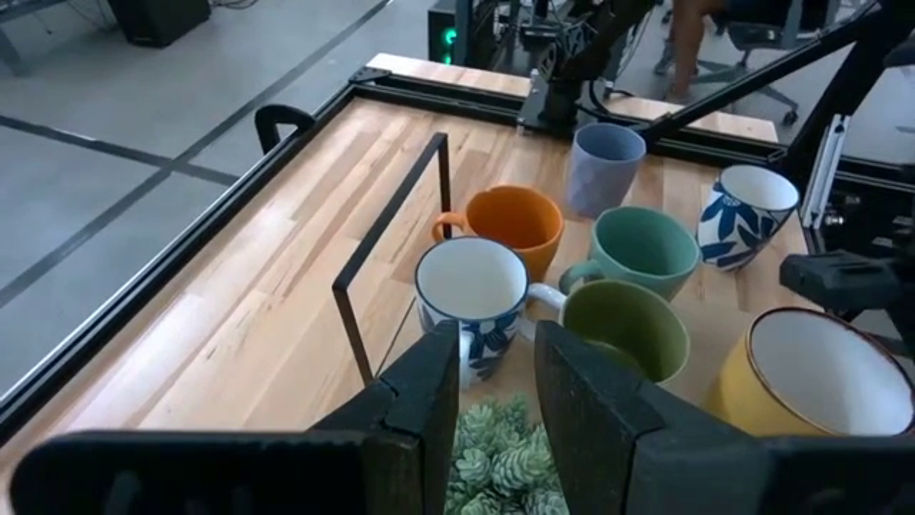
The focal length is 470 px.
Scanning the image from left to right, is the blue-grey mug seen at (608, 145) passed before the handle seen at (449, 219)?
no
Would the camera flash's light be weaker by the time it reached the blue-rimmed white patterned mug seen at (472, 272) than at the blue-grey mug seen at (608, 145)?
no
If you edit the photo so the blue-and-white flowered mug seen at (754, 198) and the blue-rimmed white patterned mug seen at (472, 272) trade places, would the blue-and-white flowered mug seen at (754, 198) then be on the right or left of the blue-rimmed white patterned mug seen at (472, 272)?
left
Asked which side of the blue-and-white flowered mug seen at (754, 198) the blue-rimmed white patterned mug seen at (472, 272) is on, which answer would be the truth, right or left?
left
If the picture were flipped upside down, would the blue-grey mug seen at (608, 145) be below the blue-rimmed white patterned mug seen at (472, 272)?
yes
